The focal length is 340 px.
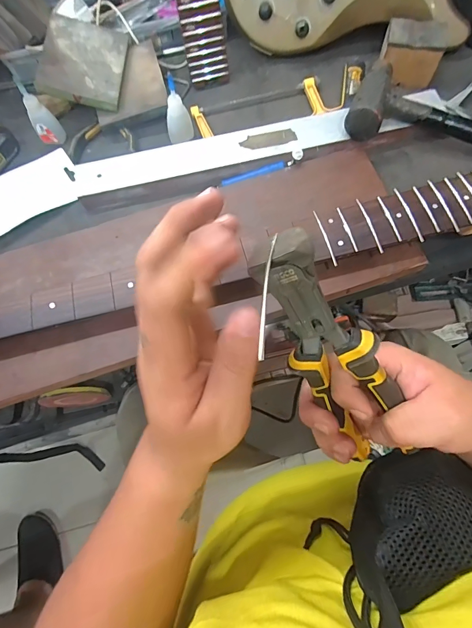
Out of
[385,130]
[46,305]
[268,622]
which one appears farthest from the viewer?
[385,130]

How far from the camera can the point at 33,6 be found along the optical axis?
491 millimetres

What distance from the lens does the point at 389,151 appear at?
453 millimetres

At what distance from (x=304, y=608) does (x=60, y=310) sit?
1.049 feet

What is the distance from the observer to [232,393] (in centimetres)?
18.2

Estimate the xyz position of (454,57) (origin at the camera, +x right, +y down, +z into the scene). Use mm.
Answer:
(313, -366, 488)

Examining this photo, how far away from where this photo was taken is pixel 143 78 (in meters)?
0.464

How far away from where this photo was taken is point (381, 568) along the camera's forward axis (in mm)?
217

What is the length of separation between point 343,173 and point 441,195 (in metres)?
0.109

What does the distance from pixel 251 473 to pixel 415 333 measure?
0.393 m

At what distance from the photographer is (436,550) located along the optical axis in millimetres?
219

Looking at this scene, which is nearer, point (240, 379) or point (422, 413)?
point (240, 379)

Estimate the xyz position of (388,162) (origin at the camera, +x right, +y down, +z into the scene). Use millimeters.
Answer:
(198, -197, 445)

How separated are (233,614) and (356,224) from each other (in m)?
0.348

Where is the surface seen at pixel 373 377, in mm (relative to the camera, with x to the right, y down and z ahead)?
(92, 43, 231)

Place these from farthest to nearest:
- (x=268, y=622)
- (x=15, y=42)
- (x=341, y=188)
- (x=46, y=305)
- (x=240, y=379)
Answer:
(x=15, y=42), (x=341, y=188), (x=46, y=305), (x=268, y=622), (x=240, y=379)

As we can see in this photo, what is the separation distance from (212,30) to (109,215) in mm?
283

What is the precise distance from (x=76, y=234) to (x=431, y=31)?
1.710 ft

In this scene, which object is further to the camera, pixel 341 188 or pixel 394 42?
pixel 394 42

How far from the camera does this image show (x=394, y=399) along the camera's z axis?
24.0 centimetres

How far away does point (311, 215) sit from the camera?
37.0 cm

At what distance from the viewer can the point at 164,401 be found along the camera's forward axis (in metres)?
0.184

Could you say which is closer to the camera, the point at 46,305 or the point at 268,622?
the point at 268,622
